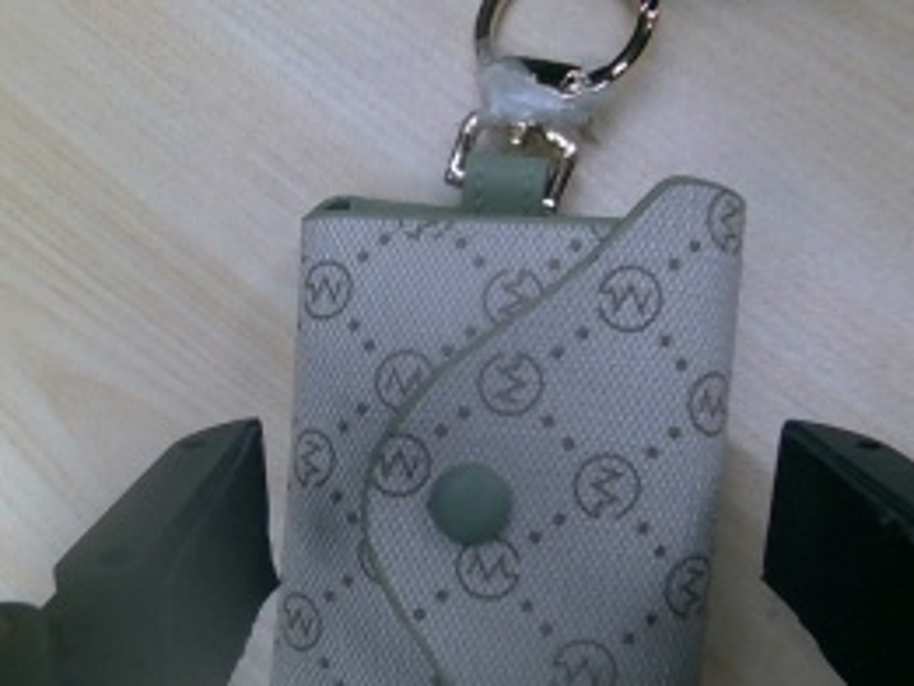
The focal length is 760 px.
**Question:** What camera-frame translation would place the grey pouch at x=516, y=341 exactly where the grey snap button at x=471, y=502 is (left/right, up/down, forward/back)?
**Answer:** left: 6 mm; down: 21 mm; forward: 0 mm

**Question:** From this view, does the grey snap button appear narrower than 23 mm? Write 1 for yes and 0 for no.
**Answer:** 1

